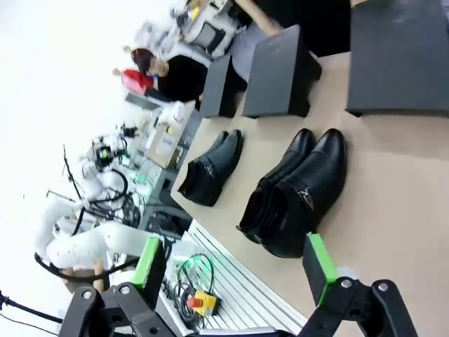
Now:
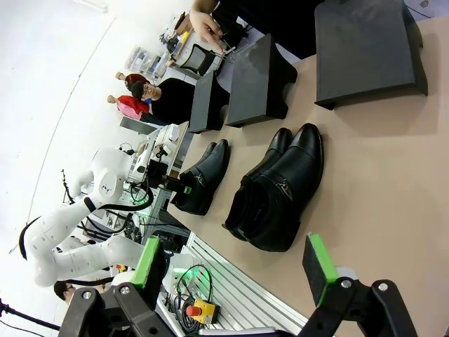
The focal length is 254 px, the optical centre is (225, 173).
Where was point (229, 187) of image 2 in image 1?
[240, 181]
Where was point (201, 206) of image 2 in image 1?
[210, 198]
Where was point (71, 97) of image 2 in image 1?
[76, 69]
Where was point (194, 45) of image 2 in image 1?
[205, 22]
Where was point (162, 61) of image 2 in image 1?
[170, 36]
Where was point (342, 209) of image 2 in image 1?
[361, 224]
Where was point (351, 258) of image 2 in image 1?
[367, 275]
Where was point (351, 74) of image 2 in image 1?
[386, 86]
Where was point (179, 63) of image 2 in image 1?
[187, 39]
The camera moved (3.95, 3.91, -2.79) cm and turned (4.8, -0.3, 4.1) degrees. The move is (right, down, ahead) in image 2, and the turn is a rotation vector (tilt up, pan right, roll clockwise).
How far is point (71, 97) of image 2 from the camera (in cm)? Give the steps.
In image 1: (76, 69)
Lens distortion: too large to triangulate
Depth ≈ 433.2 cm
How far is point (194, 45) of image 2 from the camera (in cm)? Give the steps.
In image 1: (205, 22)
Lens distortion: too large to triangulate
Depth ≈ 354.0 cm
